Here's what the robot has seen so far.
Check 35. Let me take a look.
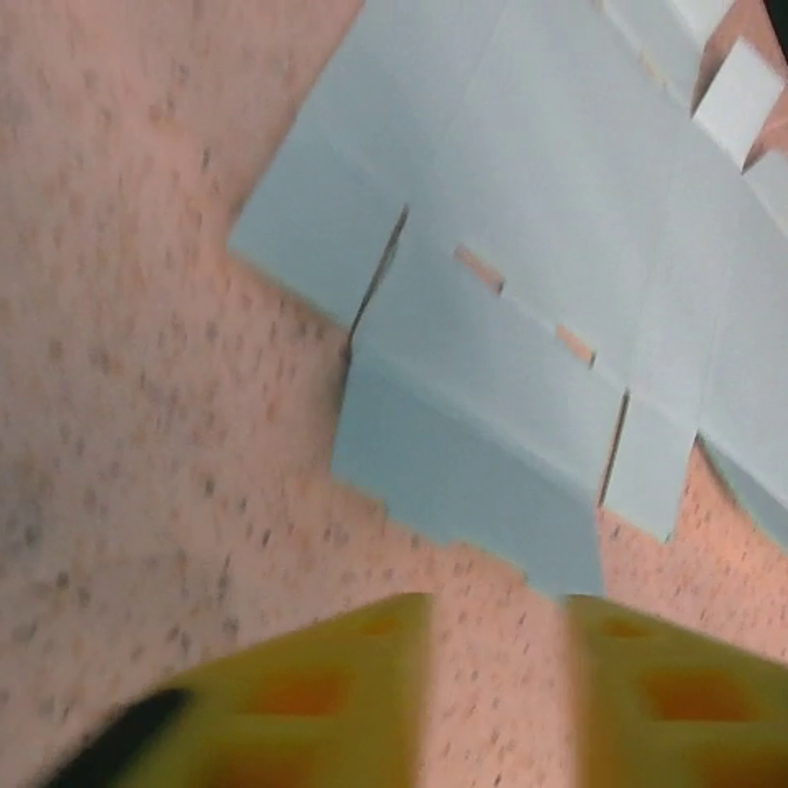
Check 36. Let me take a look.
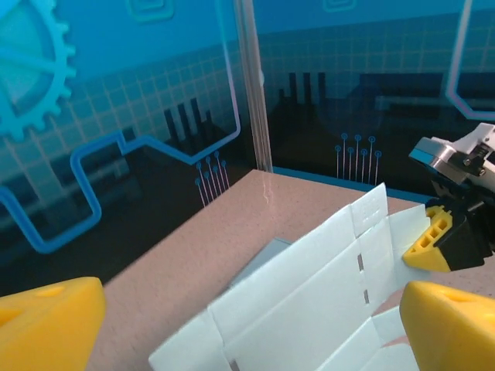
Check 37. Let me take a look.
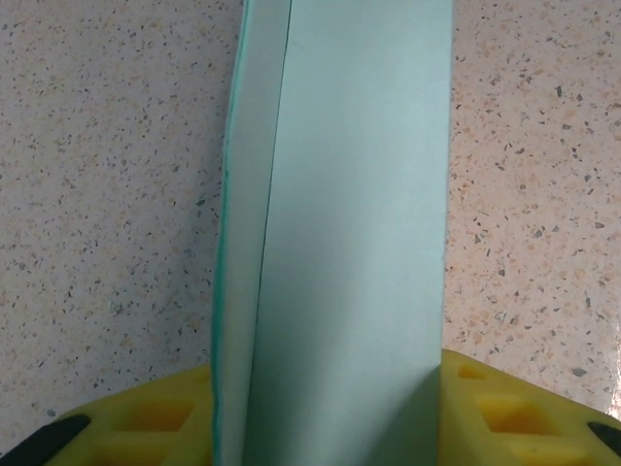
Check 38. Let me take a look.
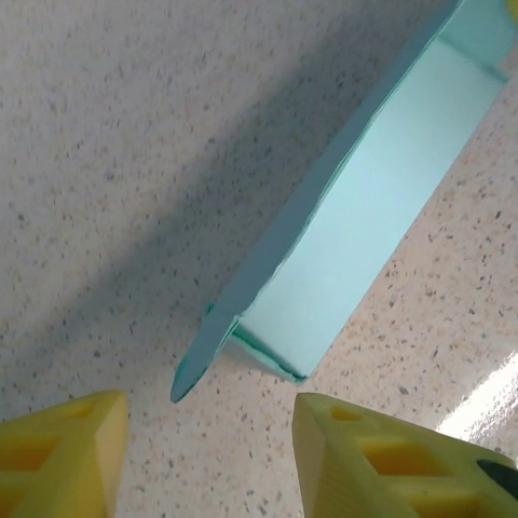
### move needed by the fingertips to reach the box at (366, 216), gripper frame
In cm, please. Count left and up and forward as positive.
-5.6, +1.8, +7.5

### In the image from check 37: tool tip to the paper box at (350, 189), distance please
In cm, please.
4.4

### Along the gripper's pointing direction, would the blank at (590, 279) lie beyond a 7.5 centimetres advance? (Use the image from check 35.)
yes

